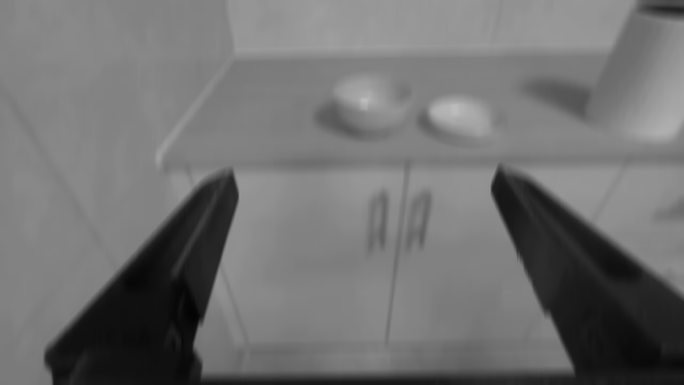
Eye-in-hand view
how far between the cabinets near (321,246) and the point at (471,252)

It comes to 31.7 centimeters.

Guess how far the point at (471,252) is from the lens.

I'd say 73.2 centimeters.

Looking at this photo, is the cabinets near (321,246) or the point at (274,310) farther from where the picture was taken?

The point at (274,310).

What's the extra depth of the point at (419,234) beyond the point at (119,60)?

Looks like 23.9 centimeters.

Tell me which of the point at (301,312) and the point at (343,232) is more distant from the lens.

The point at (301,312) is the farther one.

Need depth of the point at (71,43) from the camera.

I'd say 38.1 centimeters.

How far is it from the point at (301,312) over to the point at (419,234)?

Straight line: 36.6 centimeters.

